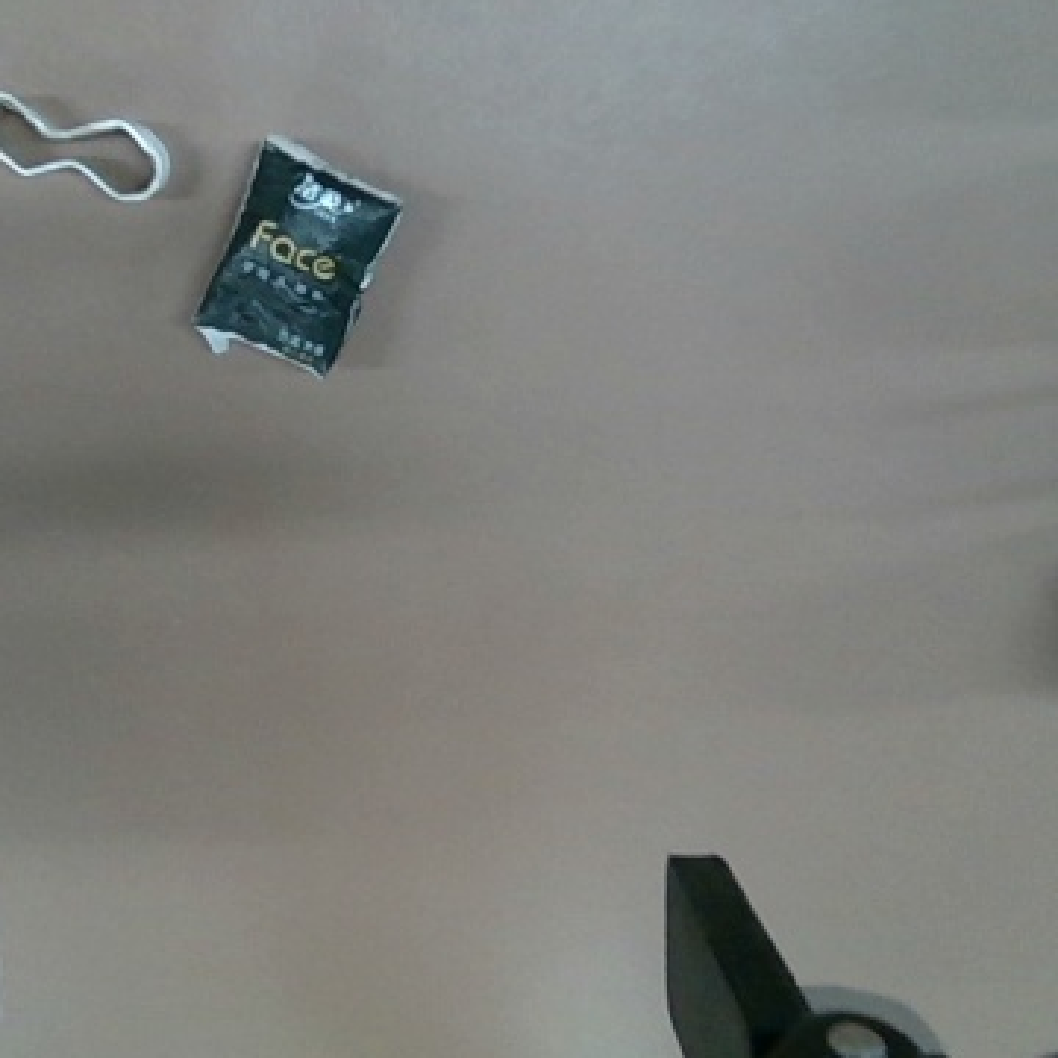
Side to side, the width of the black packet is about 2.1 inches.
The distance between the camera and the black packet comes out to 15.8 inches.
